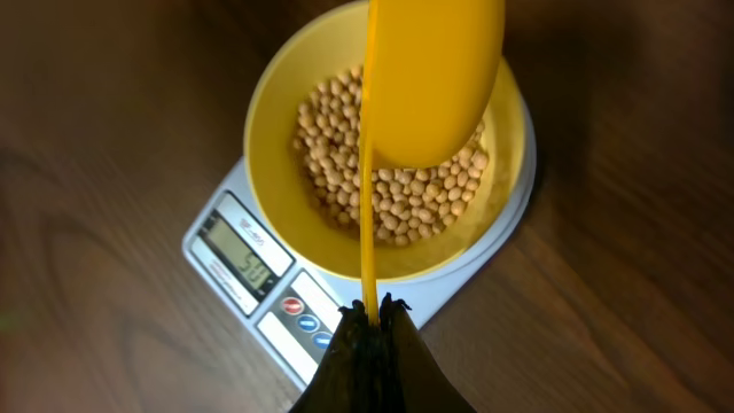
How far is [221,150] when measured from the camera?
27.1 centimetres

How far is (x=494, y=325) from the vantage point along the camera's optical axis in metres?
0.22

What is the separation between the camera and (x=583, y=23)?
0.21 meters

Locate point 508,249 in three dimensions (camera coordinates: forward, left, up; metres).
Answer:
(0.218, -0.085, -0.026)

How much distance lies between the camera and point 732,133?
192mm

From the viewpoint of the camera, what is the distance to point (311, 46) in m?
0.17

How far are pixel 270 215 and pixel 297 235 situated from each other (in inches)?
0.61

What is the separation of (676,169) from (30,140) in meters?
0.47

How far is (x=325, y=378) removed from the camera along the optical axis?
0.06 metres

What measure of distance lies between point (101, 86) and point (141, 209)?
110 millimetres

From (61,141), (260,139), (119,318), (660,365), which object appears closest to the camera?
(260,139)

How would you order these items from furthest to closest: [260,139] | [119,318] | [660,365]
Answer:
[119,318] → [660,365] → [260,139]

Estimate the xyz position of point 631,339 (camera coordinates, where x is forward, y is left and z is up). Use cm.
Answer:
(20.0, -14.5, -7.3)

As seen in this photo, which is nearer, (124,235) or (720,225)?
(720,225)

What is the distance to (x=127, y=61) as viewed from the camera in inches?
11.68

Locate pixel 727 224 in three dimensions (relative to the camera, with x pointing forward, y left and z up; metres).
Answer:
(0.191, -0.189, -0.010)

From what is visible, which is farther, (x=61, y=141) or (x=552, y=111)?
(x=61, y=141)

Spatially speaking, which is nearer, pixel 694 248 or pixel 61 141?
pixel 694 248

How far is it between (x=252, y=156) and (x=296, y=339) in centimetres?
12.2

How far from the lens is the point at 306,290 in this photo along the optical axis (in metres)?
0.23

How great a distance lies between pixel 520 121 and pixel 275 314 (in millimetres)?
180

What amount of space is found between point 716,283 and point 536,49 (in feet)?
0.52

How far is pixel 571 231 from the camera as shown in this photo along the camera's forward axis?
0.21m
